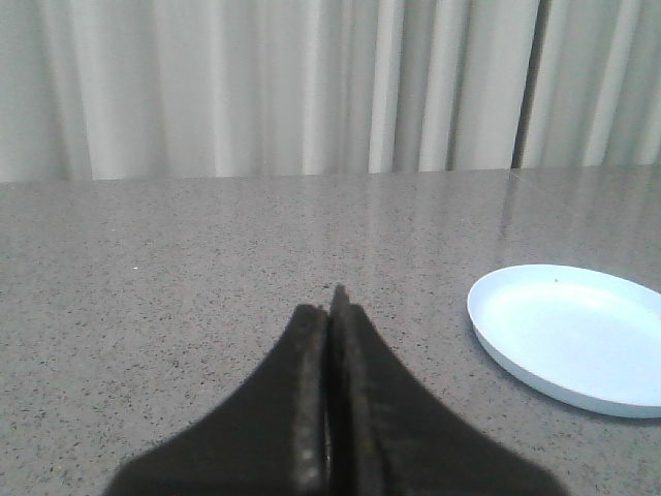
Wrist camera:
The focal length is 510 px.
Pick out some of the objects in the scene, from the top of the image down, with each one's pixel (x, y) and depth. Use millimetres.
white curtain: [90, 89]; 701 mm
white plate: [585, 339]; 404 mm

